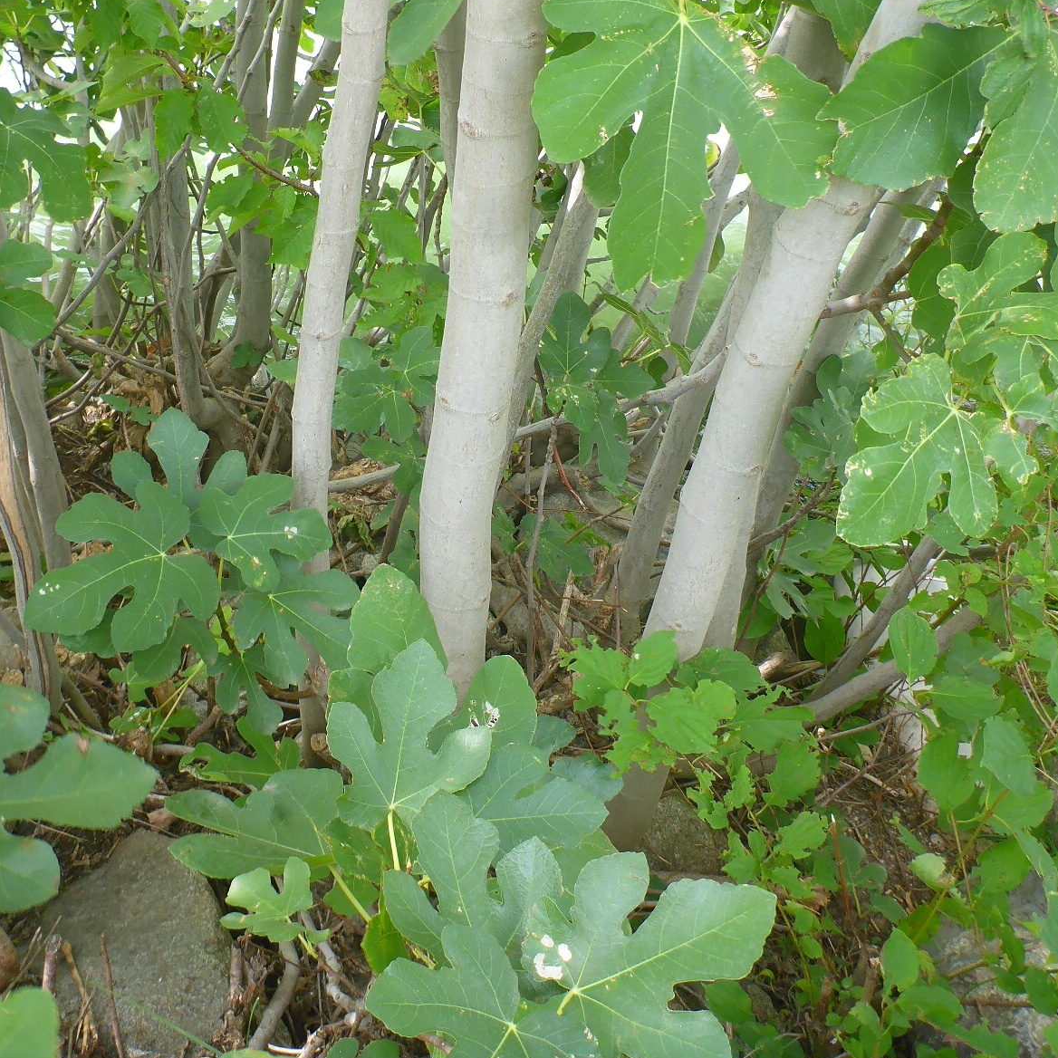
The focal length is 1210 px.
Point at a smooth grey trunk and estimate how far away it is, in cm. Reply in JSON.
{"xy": [696, 408], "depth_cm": 142.0}
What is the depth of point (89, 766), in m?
0.885
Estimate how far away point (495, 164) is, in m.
1.014
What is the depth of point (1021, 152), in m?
0.888
